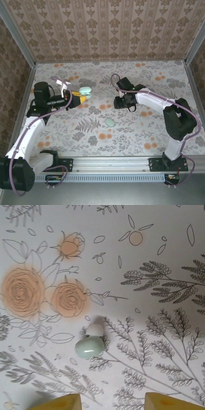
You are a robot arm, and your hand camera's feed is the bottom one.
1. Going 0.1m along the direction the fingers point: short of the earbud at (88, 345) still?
No.
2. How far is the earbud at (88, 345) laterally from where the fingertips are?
Left by 17mm.
